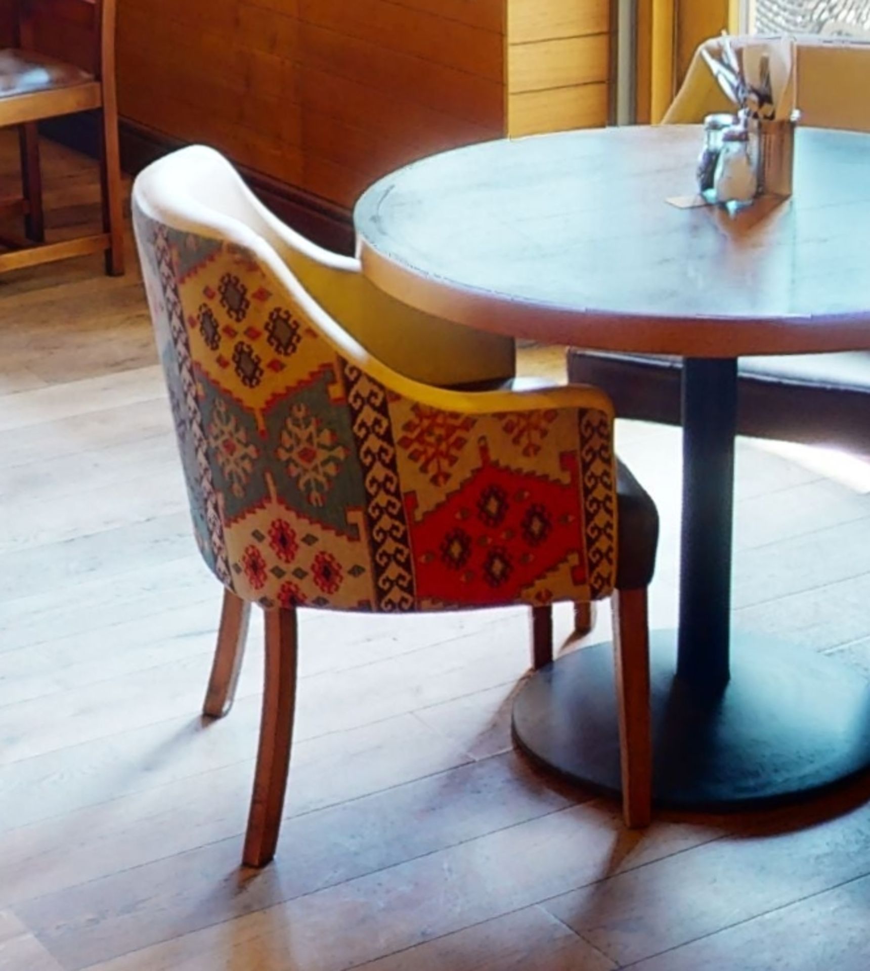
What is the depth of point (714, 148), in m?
2.330
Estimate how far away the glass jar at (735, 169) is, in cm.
230.1
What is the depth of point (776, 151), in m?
2.312
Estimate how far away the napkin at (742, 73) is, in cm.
227.7
